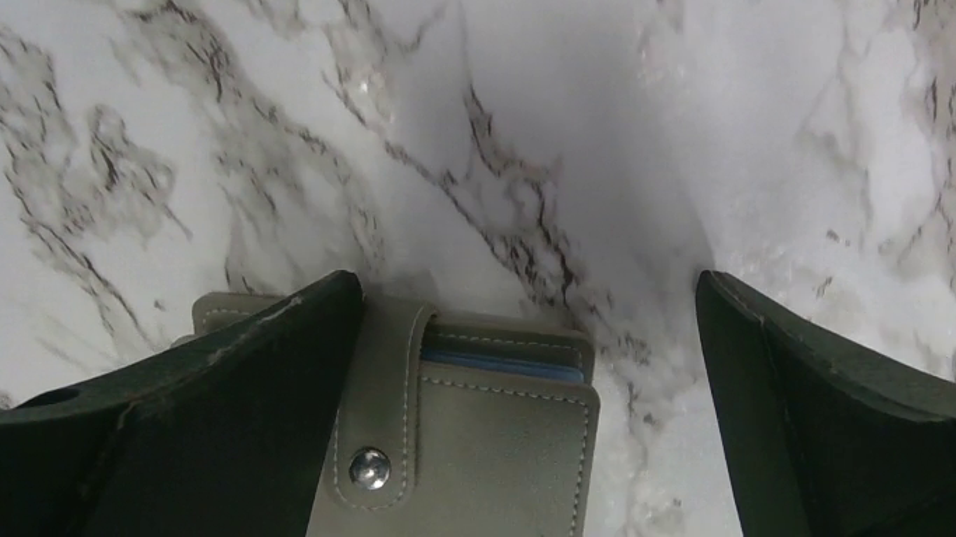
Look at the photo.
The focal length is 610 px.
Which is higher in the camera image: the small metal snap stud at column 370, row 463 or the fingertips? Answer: The fingertips are higher in the camera image.
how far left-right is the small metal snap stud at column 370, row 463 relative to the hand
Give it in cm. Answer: About 3.7cm to the left, I think.
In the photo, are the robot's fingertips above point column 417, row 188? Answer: No.
